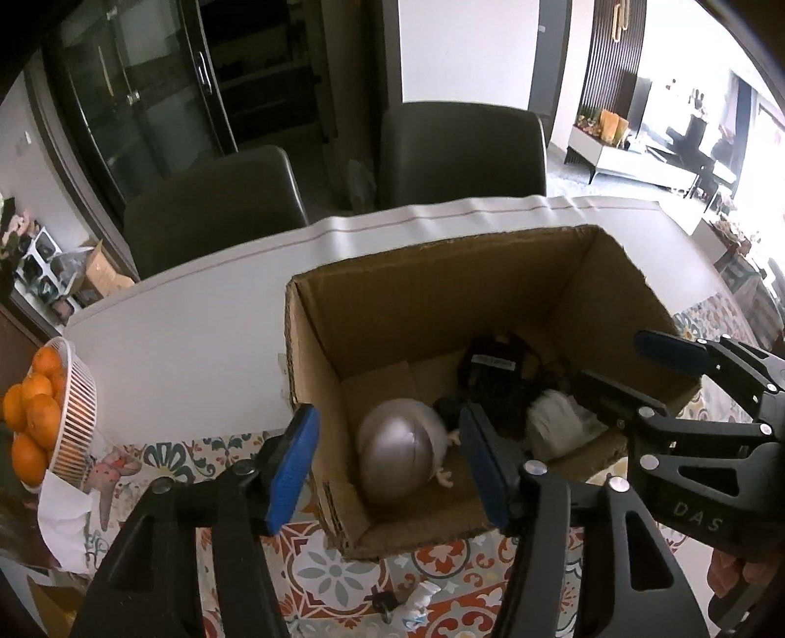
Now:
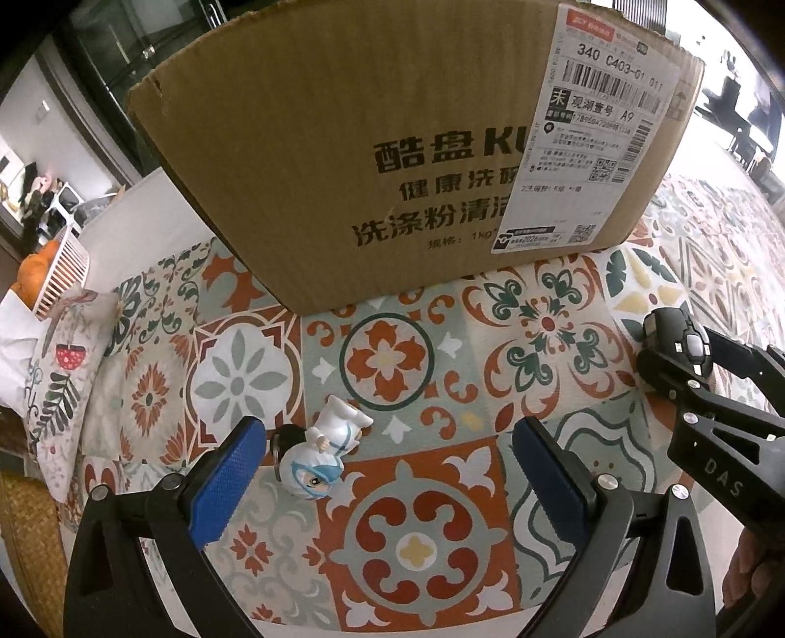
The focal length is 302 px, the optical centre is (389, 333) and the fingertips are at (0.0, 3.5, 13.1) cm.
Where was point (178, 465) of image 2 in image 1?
[290, 617]
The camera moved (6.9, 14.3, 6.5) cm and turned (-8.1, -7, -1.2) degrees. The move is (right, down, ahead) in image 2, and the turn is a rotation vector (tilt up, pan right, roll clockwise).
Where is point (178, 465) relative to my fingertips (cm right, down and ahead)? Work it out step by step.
Match in image 1: (290, 617)
Lens distortion: large, but it has little effect on this depth
With the camera's turn undone = (290, 617) rotated by (8.1, 7, 1.2) degrees = (333, 537)
Disparity in x = 333 - 178 = 155 px
Pixels from centre = 333 - 389 = -56 px
Depth = (focal length * move right - pixels from centre * move ahead) / disparity = (302 * 6.9 - (-56) * 6.5) / 155 = (2083.8 - (-364)) / 155 = 2447.8 / 155 = 15.8 cm
Right of the camera: about -14.7 cm
Down from the camera: about 9.2 cm
Offset = (right, down, depth) - fingertips = (-14.7, 9.2, 15.8) - (0.0, 3.5, 13.1) = (-14.7, 5.7, 2.7) cm
Is that point where the fingertips would close? no
